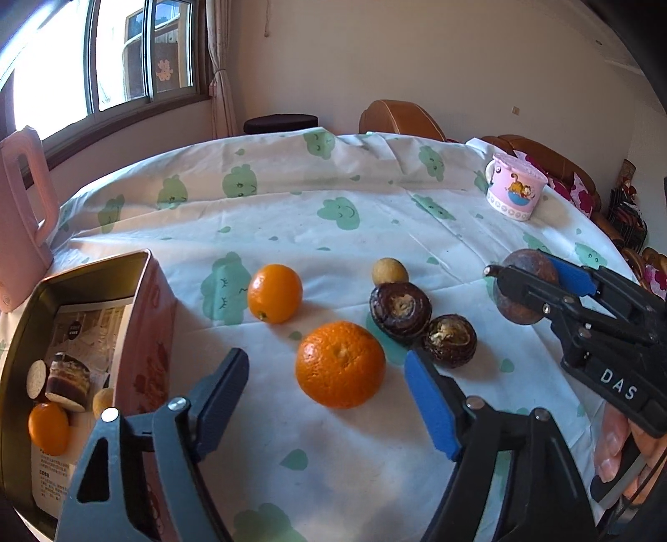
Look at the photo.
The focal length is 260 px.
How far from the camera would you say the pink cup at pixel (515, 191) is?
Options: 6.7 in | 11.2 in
11.2 in
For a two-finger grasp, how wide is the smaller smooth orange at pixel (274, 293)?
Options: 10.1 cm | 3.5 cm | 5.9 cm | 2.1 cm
3.5 cm
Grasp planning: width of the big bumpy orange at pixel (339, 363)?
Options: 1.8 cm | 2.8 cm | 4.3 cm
4.3 cm
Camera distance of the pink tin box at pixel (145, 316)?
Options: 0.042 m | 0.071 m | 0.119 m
0.119 m
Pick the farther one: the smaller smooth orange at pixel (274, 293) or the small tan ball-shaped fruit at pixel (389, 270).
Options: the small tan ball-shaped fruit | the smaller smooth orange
the small tan ball-shaped fruit
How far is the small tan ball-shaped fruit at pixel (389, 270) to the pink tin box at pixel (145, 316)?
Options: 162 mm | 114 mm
162 mm
